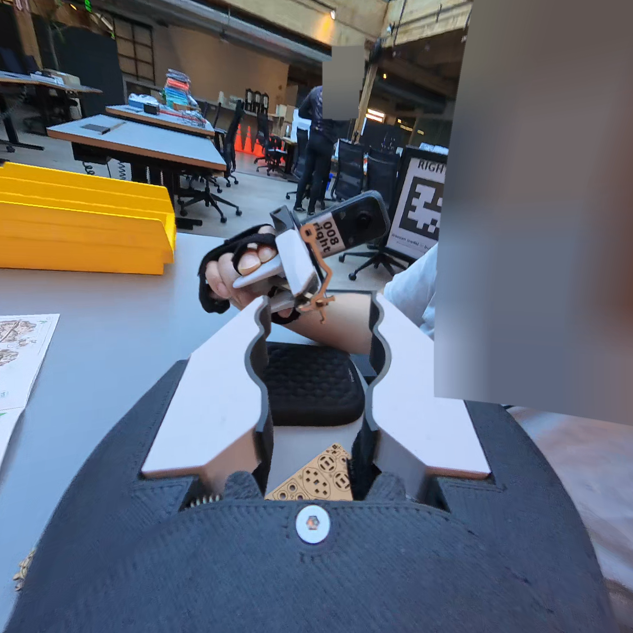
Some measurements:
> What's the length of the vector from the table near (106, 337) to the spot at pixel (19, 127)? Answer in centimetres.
My estimate is 662.9 centimetres.
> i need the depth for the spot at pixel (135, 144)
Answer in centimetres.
The spot at pixel (135, 144) sits about 151.1 centimetres away.
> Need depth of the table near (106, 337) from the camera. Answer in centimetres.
Roughly 36.5 centimetres from the viewpoint.
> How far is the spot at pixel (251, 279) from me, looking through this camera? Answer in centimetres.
Roughly 20.1 centimetres from the viewpoint.
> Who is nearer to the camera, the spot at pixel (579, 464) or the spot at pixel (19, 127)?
The spot at pixel (579, 464) is nearer the lens.
